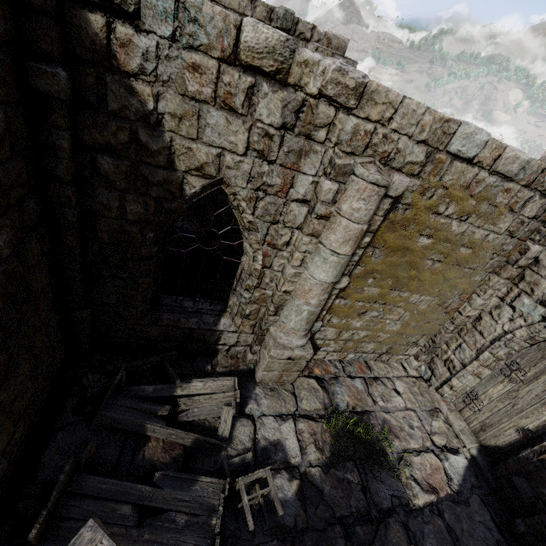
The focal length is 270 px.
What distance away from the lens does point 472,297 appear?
7062mm

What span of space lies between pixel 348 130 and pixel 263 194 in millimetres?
1534

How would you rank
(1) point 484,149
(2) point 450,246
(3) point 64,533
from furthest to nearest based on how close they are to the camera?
(2) point 450,246 → (1) point 484,149 → (3) point 64,533

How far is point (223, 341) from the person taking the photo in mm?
6391

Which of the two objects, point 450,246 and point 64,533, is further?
point 450,246

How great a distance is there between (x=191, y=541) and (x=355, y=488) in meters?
3.14

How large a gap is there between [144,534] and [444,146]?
7169mm

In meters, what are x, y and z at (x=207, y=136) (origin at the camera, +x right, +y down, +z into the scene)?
(-0.88, -1.83, 3.66)

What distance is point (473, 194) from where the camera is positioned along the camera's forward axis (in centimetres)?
505

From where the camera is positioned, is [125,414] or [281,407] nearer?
[125,414]

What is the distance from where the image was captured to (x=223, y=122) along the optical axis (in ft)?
11.8

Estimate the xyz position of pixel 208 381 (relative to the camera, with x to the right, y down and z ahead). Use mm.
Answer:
(-1302, 2199, 5520)

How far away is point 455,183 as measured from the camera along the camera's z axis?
15.8 feet

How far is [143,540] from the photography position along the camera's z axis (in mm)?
3656

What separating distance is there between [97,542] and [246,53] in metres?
5.40

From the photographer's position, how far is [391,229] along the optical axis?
17.0 feet

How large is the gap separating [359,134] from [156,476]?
599cm

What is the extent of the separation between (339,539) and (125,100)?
7.27 m

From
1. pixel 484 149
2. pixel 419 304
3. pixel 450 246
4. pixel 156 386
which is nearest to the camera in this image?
pixel 484 149

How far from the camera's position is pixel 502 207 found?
5352 millimetres

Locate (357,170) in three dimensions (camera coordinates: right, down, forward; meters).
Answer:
(1.24, -1.51, 4.00)

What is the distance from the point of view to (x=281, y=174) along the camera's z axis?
4.16 m

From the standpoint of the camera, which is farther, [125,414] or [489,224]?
[489,224]
